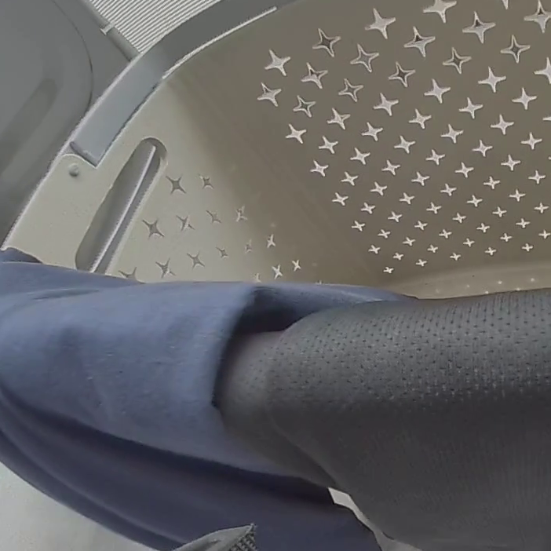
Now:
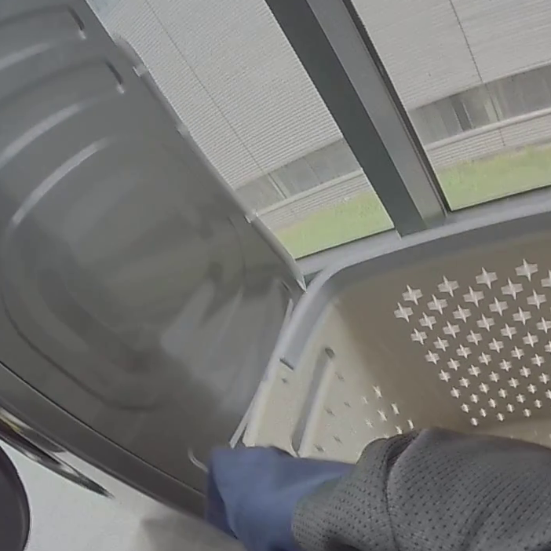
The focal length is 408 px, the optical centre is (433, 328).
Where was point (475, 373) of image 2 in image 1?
[380, 192]
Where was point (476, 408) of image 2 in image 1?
[387, 249]
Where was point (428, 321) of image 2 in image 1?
[305, 107]
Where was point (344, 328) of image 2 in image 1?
[183, 117]
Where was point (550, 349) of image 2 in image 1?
[480, 150]
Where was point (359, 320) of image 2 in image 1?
[207, 107]
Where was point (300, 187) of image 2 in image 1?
hidden
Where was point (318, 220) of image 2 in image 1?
hidden
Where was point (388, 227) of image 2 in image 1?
hidden
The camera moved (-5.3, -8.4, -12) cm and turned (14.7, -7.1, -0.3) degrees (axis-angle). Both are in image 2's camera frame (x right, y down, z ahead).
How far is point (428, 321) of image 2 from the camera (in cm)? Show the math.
Same point in image 1: (305, 107)
Lens distortion: too large to triangulate
Estimated depth ≈ 44.5 cm
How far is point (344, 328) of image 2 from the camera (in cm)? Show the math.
Same point in image 1: (183, 117)
Lens distortion: too large to triangulate
Estimated depth ≈ 41.8 cm
